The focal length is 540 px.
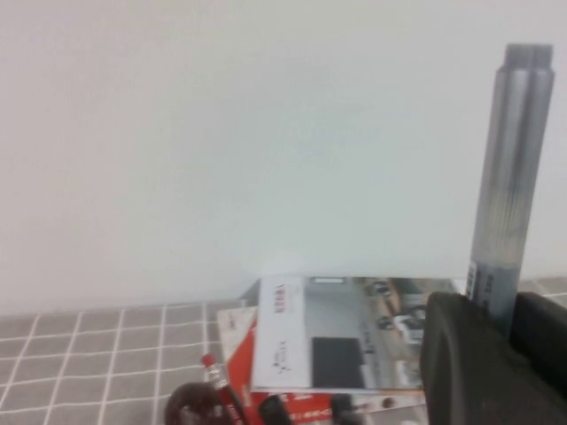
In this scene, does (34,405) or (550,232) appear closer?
(34,405)

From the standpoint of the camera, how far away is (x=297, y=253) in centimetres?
66.8

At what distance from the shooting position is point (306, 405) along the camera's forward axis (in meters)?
0.483

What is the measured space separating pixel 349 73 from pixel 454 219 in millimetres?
235

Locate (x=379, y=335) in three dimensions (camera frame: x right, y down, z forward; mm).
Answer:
(106, 121, 564)

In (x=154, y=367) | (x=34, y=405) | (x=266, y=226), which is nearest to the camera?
(x=34, y=405)

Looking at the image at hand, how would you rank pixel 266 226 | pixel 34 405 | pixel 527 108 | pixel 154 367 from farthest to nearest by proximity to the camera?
pixel 266 226 → pixel 154 367 → pixel 34 405 → pixel 527 108

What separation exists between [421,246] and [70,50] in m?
0.461

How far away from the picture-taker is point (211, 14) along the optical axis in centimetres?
52.8

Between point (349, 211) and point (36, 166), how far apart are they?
0.355 meters

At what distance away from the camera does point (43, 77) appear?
1.763ft

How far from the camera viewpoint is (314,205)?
2.102 feet

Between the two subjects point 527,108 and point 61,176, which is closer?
point 527,108

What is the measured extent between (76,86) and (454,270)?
50.6 cm

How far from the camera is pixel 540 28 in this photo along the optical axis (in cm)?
58.0

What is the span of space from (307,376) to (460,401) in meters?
0.448

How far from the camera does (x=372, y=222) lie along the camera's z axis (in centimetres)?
66.1

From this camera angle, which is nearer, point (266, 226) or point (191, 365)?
point (191, 365)

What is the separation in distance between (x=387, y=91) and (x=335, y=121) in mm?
65

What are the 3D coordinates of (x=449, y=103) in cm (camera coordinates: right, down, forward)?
(19.2, -13.1, 60.4)

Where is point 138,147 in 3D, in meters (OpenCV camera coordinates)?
(-0.151, -0.078, 0.582)

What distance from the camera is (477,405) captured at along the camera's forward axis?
69 millimetres

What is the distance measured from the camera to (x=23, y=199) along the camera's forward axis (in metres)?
0.593
